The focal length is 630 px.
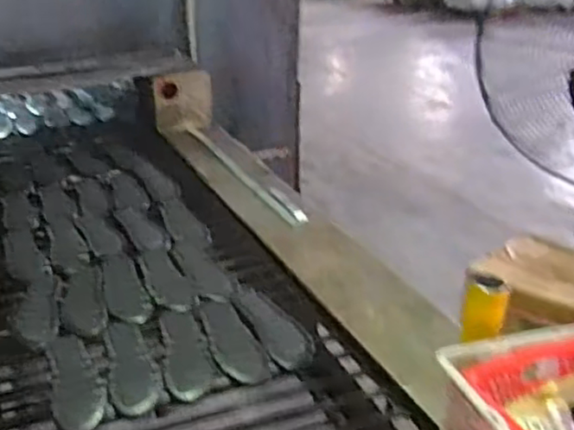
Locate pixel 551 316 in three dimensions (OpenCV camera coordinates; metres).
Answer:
(0.642, 0.253, 1.673)

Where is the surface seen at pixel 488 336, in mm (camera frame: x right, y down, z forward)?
(341, 210, 1148)

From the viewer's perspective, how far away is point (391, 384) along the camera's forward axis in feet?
4.316

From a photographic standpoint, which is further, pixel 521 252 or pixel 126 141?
pixel 126 141

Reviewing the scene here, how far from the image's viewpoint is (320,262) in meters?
1.525

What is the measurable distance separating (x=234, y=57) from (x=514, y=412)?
6.268 ft

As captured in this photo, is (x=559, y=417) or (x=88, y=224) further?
(x=88, y=224)

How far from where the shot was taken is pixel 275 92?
2.756m

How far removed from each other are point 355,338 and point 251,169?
96.1cm

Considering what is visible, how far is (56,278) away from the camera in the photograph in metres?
1.526

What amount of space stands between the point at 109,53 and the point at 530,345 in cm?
201.4

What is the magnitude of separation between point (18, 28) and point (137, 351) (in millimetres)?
1670

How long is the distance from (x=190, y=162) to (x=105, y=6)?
2.662 feet

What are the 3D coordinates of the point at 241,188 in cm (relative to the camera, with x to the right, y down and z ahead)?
(-14.8, -8.4, 203.1)

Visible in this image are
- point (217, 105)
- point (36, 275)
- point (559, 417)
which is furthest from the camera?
point (217, 105)

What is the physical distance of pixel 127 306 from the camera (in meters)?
1.440

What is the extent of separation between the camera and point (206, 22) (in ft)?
8.409

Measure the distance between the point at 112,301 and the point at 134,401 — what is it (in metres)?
0.341

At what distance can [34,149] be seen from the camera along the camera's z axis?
2.317 meters

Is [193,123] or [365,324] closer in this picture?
[365,324]

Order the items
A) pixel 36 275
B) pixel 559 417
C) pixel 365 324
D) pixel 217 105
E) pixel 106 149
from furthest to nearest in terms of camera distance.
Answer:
pixel 217 105 > pixel 106 149 > pixel 36 275 > pixel 365 324 > pixel 559 417

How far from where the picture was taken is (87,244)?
1671 mm

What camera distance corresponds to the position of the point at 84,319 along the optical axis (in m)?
1.372
